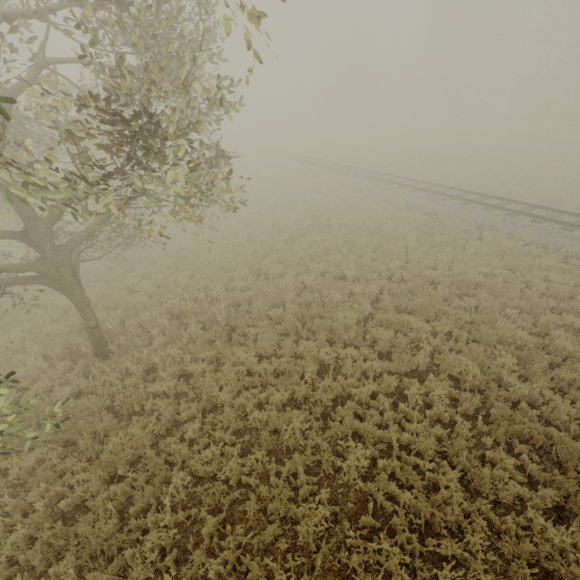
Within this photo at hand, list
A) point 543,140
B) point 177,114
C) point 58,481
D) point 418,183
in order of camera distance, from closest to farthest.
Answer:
point 58,481
point 177,114
point 418,183
point 543,140

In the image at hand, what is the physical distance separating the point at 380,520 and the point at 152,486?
13.9 ft

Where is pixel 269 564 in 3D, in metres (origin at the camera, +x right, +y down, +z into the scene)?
(-0.34, 4.52, 4.79)

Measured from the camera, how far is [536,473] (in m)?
5.48

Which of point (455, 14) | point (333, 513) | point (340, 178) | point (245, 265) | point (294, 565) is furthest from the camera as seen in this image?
point (455, 14)

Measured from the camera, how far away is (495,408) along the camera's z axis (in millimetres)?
6262

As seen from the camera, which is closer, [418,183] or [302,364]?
[302,364]

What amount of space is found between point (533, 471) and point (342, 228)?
40.4 ft

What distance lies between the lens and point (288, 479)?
583 cm

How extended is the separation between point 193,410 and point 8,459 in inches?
162

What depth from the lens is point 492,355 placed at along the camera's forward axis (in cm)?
758

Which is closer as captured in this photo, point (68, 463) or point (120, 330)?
point (68, 463)

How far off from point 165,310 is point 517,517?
10.4 meters

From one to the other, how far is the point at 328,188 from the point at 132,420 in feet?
64.1

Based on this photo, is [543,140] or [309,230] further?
[543,140]

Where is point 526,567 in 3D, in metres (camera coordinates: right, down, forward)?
(3.56, 4.17, 4.36)

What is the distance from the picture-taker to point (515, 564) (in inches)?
172

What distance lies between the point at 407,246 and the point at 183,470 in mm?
12444

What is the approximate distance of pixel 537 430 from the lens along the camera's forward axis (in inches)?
230

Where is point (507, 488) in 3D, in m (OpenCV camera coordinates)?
(3.90, 3.55, 5.20)

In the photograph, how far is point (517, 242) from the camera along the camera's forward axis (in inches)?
488

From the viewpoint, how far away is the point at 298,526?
4.78 metres
